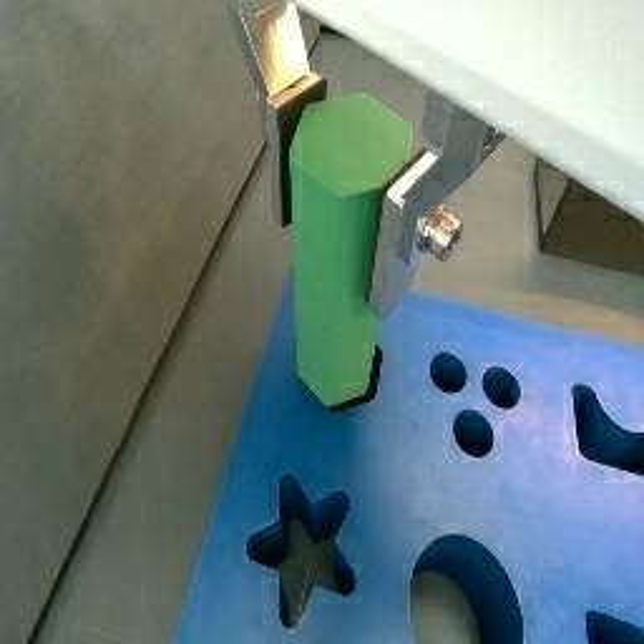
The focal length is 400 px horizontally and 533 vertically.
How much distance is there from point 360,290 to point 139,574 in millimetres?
166

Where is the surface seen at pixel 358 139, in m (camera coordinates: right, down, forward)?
(0.014, -0.045, 0.129)

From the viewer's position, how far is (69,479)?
0.698 feet

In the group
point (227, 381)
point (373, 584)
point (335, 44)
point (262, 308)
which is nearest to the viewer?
point (373, 584)

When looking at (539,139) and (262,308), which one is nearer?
(539,139)

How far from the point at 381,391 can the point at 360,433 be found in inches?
0.82

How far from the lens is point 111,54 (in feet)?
0.87

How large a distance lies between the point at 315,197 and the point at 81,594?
0.649 feet

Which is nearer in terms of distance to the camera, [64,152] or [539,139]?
[539,139]

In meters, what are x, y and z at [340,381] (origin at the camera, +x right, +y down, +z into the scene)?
(0.012, 0.019, 0.180)

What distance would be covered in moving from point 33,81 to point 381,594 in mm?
276

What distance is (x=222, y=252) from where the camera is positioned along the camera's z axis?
0.32 metres

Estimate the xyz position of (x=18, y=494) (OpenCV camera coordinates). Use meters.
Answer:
(-0.147, 0.063, 0.194)

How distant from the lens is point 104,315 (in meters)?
0.24

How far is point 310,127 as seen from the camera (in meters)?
0.13

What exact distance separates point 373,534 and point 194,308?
18.5 cm

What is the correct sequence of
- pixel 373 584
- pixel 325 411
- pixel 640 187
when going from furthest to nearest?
1. pixel 325 411
2. pixel 373 584
3. pixel 640 187

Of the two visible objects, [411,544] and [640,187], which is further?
[411,544]

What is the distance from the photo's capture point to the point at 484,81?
0.229 ft

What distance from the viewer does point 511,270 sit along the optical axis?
30.2 cm

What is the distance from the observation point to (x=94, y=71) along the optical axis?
255mm

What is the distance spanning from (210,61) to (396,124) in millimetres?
264

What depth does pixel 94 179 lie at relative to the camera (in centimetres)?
24.5
